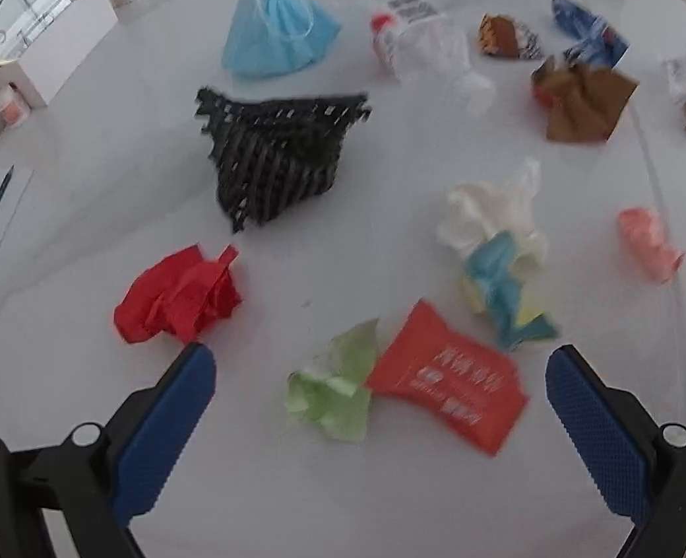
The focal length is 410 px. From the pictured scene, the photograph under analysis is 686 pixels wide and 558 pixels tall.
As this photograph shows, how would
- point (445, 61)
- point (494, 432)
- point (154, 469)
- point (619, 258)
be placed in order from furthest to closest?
point (445, 61) > point (619, 258) > point (494, 432) > point (154, 469)

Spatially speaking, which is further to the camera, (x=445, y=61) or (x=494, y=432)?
(x=445, y=61)

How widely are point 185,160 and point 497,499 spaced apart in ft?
1.081

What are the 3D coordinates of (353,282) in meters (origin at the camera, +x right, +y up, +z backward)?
(0.007, -0.002, -0.249)

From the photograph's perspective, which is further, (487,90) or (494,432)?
(487,90)

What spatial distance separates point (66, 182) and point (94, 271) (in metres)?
0.129

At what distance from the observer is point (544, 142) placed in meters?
0.271

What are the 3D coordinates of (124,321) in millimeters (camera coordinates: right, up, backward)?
(-131, -27, -219)

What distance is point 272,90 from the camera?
33.2 centimetres

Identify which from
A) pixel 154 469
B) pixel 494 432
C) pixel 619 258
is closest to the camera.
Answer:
pixel 154 469

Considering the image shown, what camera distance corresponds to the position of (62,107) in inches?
15.56

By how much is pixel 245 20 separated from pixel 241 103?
9.2 cm

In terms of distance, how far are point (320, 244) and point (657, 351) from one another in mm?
232

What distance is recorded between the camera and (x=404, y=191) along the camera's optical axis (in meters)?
0.270

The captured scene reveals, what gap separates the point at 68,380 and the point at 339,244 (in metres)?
0.228

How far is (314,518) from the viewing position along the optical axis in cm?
19.6

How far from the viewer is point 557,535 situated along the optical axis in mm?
170

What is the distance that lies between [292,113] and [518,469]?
0.826ft

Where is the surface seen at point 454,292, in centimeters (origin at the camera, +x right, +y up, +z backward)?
(6.6, -0.8, -23.7)

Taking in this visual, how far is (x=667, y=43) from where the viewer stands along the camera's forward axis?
311mm

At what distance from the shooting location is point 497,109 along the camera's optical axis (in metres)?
0.290

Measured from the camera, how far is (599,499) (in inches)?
6.80

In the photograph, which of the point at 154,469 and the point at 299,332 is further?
the point at 299,332
